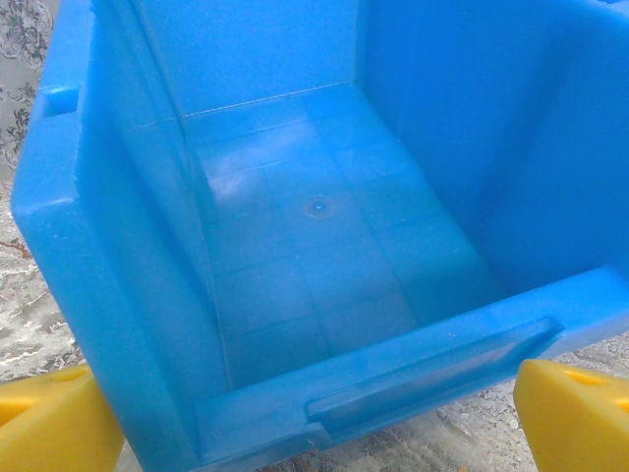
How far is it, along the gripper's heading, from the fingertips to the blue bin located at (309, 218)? Roughly 0.122 m
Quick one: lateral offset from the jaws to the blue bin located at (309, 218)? 0.008 m left
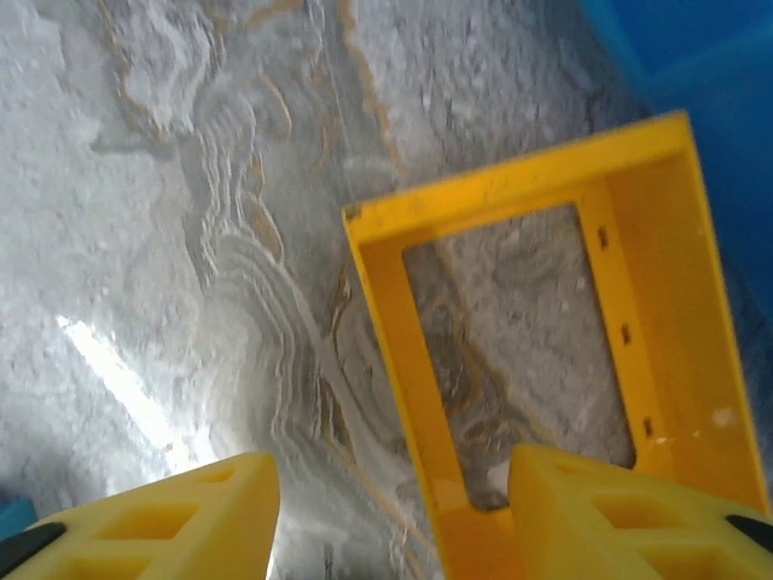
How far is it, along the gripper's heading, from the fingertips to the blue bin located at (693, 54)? Roughly 0.019 m
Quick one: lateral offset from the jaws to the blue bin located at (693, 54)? 0.051 m right
